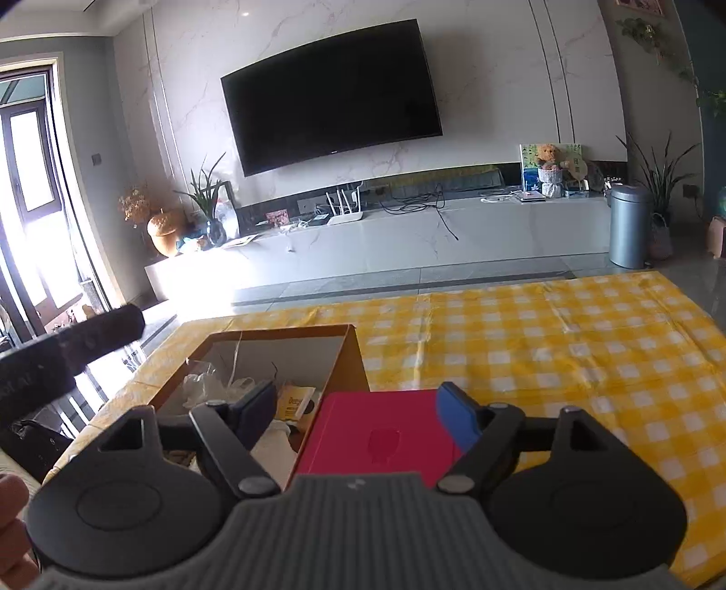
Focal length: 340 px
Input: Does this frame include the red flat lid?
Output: Yes
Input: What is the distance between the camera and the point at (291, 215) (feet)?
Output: 7.1ft
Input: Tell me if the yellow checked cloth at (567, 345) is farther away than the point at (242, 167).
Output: No
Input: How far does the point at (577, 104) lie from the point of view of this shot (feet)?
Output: 4.6ft
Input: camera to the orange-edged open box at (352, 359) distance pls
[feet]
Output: 1.3ft
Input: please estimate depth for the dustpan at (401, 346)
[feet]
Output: I don't see any dustpan in this image.
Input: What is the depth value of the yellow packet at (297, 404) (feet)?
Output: 1.3ft
